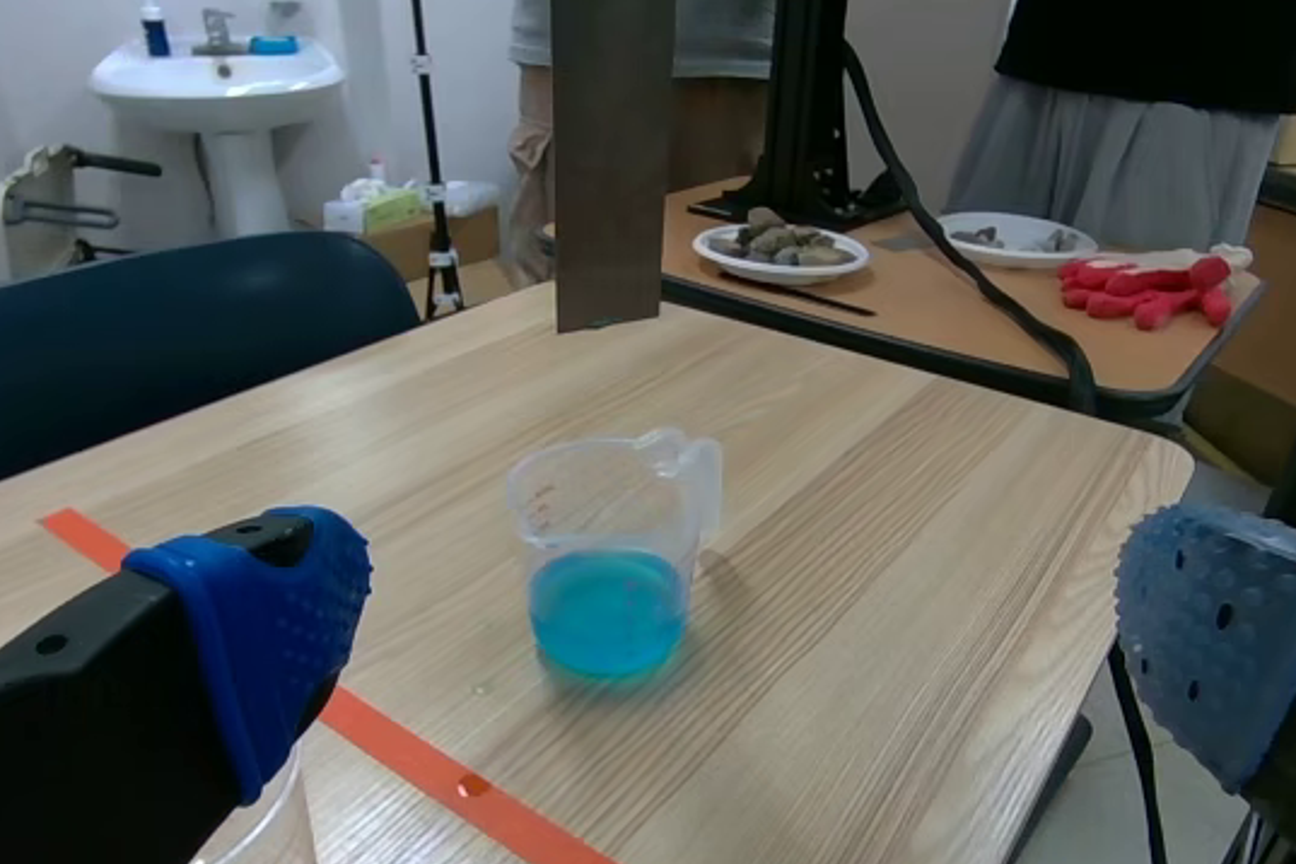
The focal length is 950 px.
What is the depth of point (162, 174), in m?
2.377
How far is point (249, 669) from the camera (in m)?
0.089
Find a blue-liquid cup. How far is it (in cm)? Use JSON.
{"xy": [616, 512], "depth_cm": 48.1}
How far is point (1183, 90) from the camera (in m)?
1.080
